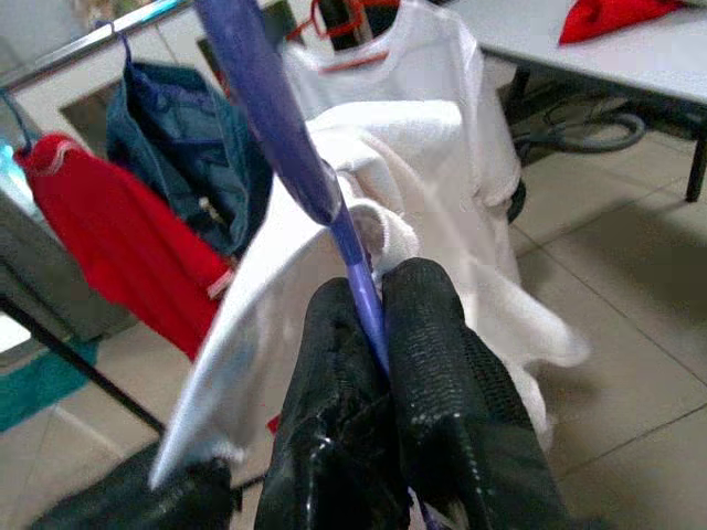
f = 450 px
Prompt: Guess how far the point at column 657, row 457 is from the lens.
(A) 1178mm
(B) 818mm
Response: (B)

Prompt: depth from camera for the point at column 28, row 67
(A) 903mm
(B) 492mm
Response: (A)

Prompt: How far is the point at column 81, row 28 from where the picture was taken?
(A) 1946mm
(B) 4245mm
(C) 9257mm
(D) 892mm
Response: (D)

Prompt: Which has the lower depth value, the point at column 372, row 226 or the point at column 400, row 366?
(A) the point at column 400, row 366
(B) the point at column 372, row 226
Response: (A)

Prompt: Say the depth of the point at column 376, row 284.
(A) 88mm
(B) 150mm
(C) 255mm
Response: (A)

